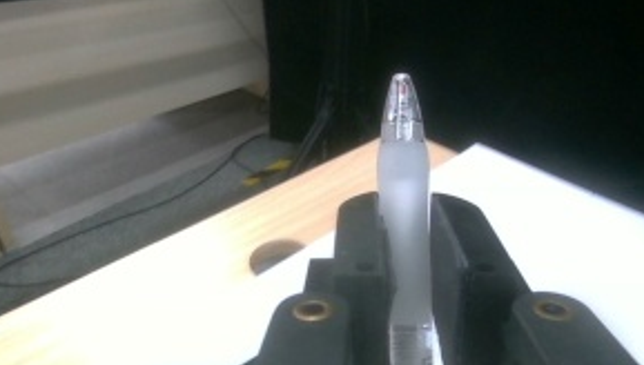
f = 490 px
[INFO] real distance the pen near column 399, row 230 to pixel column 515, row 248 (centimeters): 30
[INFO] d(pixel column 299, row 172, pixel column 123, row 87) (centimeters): 58
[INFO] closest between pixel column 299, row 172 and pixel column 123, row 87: pixel column 123, row 87
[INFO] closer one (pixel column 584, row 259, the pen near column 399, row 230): pen near column 399, row 230
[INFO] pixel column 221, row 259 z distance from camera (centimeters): 38
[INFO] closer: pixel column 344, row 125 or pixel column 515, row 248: pixel column 515, row 248
